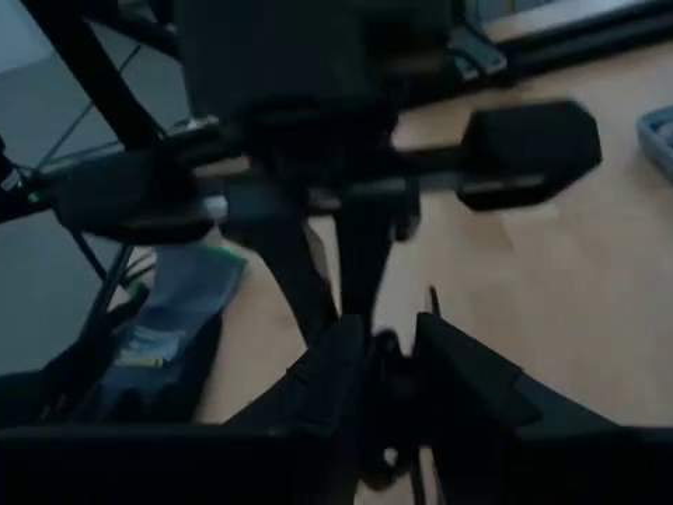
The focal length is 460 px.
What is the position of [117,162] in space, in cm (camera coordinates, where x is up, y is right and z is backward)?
(3.1, -7.5, -15.6)

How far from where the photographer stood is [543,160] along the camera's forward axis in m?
0.144

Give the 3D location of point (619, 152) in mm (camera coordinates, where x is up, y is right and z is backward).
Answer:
(85, 239, -377)

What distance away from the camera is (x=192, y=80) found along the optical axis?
0.114m

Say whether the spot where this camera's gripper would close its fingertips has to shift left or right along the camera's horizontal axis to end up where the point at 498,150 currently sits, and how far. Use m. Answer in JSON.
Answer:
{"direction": "right", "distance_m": 0.040}

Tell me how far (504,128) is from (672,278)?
21.9 centimetres

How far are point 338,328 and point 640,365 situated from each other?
24.3 centimetres

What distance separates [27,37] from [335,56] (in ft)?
18.210

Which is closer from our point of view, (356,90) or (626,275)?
(356,90)

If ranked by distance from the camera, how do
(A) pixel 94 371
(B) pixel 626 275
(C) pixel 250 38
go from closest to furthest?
(C) pixel 250 38
(B) pixel 626 275
(A) pixel 94 371

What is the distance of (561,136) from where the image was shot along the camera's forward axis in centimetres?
14.4

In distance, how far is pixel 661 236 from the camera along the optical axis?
1.014 ft

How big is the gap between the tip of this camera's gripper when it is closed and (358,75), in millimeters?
62

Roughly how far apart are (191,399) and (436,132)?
1.136ft

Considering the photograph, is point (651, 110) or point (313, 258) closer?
point (313, 258)

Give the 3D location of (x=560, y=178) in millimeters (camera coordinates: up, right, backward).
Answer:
(25, 75, -150)

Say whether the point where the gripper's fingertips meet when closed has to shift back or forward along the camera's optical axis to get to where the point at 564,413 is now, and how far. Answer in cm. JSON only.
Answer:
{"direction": "back", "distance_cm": 5.0}

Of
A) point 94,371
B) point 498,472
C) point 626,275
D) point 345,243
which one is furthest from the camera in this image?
point 94,371

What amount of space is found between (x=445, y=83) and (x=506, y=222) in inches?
8.67

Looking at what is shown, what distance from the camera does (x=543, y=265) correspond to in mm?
323

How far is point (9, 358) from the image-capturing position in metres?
1.620

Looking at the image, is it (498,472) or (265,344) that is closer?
(498,472)

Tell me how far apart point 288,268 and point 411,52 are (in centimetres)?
8.2

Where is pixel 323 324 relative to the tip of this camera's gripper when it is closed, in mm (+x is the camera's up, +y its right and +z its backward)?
(-7, -18, -56)

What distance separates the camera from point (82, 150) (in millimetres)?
2759

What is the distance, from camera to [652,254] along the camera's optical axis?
30.2 cm

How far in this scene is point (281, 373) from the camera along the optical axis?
1.070ft
